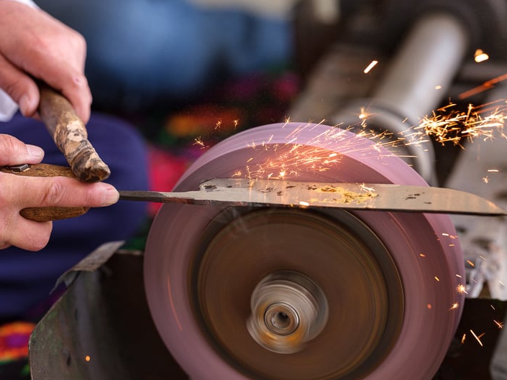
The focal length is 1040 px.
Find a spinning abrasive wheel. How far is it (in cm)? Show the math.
Position in the image: (304, 285)
Opposite edges: (157, 216), (444, 352)
Apparent span = √((444 - 157)² + (352 - 216)²) = 318 px
Real span ≈ 21.0 cm
Depth = focal length · real span / apparent span = 1040 · 21.0 / 318 = 68.7 cm
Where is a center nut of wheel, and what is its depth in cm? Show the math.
Position in the image: (286, 312)
Opposite edges: (265, 348), (307, 277)
Apparent span = √((307 - 265)² + (348 - 277)²) = 82 px
Real span ≈ 5.3 cm
Depth = focal length · real span / apparent span = 1040 · 5.3 / 82 = 67.2 cm
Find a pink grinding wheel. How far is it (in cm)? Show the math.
Position in the image: (397, 235)
Opposite edges: (177, 187), (440, 360)
Apparent span = √((440 - 177)² + (360 - 187)²) = 315 px
Real span ≈ 21.0 cm
Depth = focal length · real span / apparent span = 1040 · 21.0 / 315 = 69.3 cm
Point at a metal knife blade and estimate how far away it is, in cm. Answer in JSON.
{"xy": [326, 196], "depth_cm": 65.5}
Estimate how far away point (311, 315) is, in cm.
68.0
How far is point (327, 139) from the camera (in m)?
0.692
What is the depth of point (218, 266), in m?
0.702
